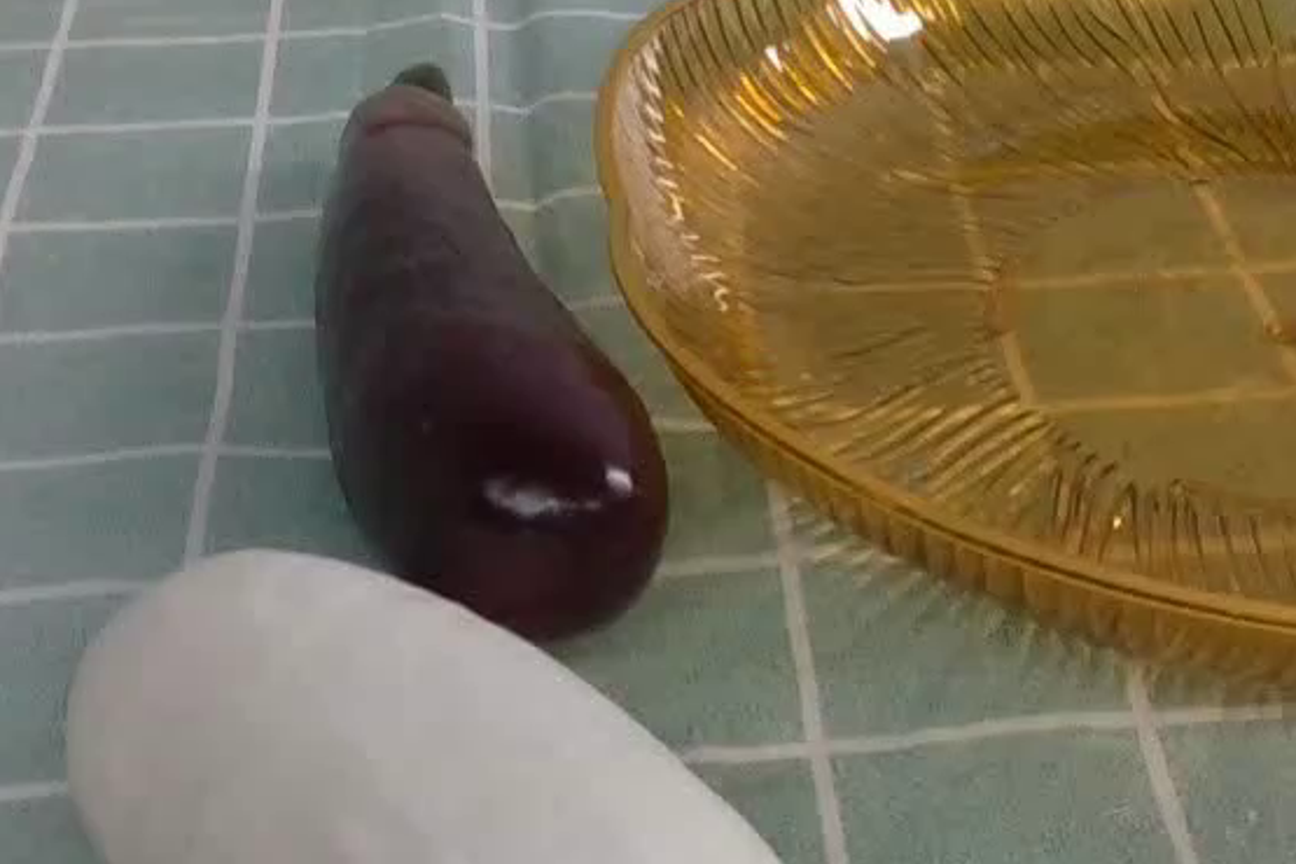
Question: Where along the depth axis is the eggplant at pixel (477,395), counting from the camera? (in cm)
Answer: 30.4cm.

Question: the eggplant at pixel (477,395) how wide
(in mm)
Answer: 43mm.

